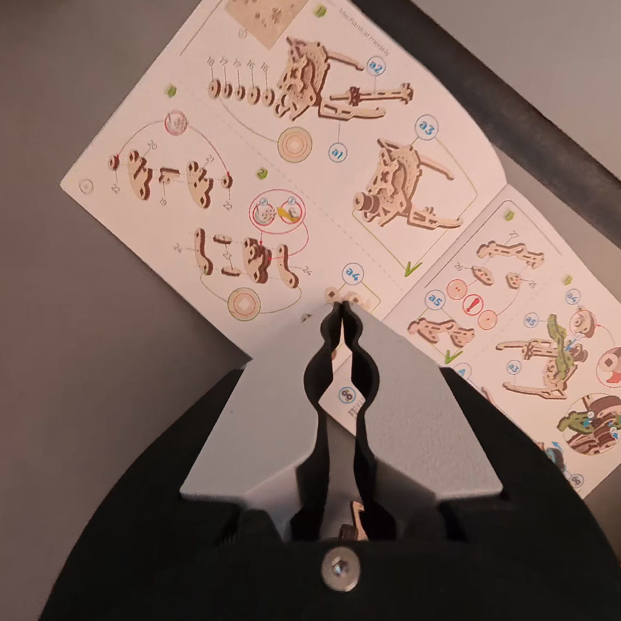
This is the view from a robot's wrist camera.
Could you check which is nearer to the camera, the surface at 613,240 or the surface at 312,415?
The surface at 312,415.
The surface at 181,96 and the surface at 452,90: distance?
~12.0cm.
How far away from the viewer does the surface at 150,379 sit?
~17.7cm.
What's the distance to the surface at 452,90 from the camera position?
~15.6cm.
How far off is the surface at 378,177 from whoever took this picture?
~15.3cm.
Need depth of the surface at 386,240 from the camera.
~15.8cm.
please estimate depth for the surface at 181,96
~15.9cm.
